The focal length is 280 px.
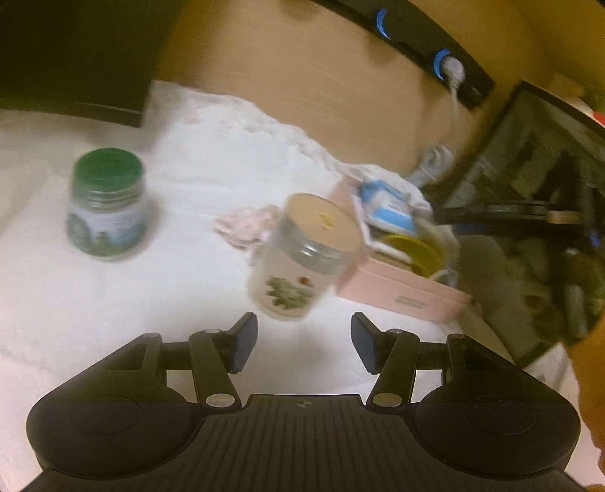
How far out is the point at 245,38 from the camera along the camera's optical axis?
1.031 ft

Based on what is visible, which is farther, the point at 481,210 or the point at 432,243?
the point at 432,243

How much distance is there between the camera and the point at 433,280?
35.1 cm

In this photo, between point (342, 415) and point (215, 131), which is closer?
point (342, 415)

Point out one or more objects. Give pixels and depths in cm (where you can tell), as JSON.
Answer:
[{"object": "dark computer case", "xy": [548, 170]}, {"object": "pink box", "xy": [401, 291], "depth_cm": 32.2}, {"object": "green-lidded jar", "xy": [108, 204], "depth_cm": 17.2}, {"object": "white cloth", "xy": [151, 288], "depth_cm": 21.2}, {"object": "beige lid", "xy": [324, 222], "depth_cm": 21.9}, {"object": "power strip", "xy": [435, 49], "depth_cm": 34.7}]

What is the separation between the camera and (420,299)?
33.5 centimetres

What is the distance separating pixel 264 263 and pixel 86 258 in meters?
0.16

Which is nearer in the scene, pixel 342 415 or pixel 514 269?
pixel 342 415

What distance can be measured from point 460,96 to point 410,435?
57.5 cm

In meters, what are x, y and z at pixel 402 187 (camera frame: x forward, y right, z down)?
(0.503, 0.183, -0.113)

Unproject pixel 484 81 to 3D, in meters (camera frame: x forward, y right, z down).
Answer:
(0.397, 0.350, -0.324)

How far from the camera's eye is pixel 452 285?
14.07 inches

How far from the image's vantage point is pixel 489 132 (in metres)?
0.43

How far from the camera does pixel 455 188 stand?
503 mm

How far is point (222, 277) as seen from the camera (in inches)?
10.26

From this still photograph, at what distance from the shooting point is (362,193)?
16.74 inches

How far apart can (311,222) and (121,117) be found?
227mm

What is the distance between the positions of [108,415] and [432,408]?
0.247ft
